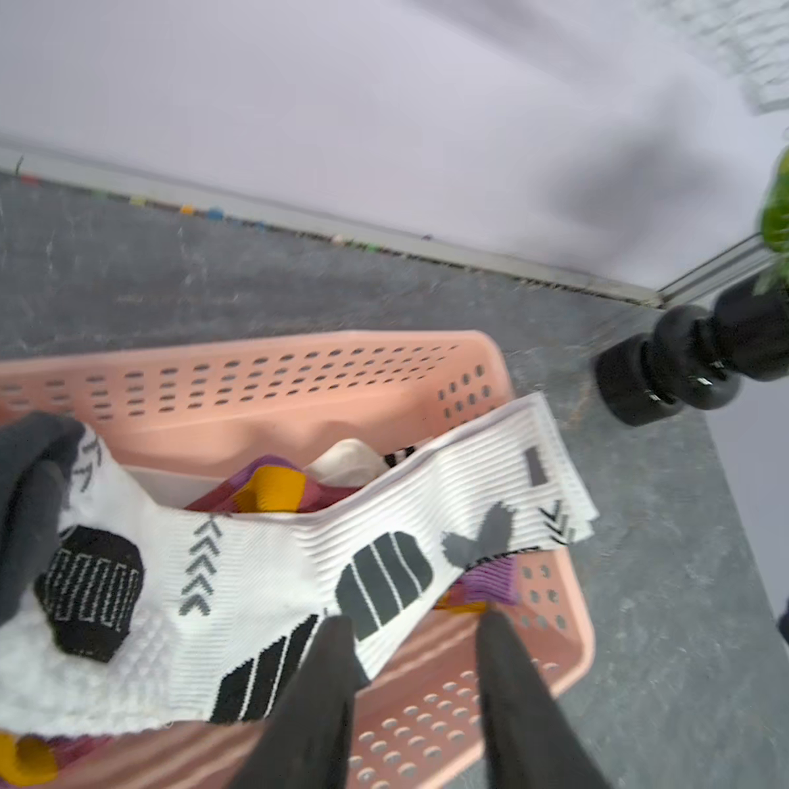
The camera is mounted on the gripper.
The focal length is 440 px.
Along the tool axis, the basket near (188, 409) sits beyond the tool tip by 0.166 m.
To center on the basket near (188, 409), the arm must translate left.
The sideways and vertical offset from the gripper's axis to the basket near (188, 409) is 0.128 m left and 0.040 m down.
